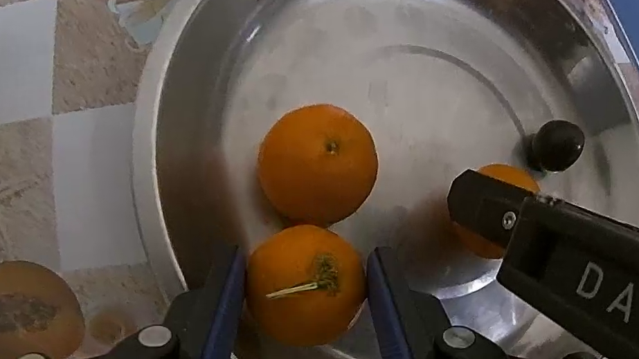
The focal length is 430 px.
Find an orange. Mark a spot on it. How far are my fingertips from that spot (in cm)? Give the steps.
Where the fingertips would meet: pixel (300, 255), depth: about 13.1 cm
Orange: pixel (318, 158), depth: about 13.0 cm
Forward = object depth - fingertip depth = 13.0 - 13.1 = -0.1 cm
Right of the fingertips: about 0.6 cm
Down from the fingertips: about -3.0 cm
Total distance = sqrt(forward^2 + right^2 + down^2) = sqrt((-0.1)^2 + 0.6^2 + (-3.0)^2) = 3.1 cm
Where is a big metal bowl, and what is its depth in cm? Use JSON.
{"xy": [406, 21], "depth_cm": 19.7}
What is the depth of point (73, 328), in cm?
12.6
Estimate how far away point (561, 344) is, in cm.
14.8
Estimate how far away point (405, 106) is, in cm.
18.3
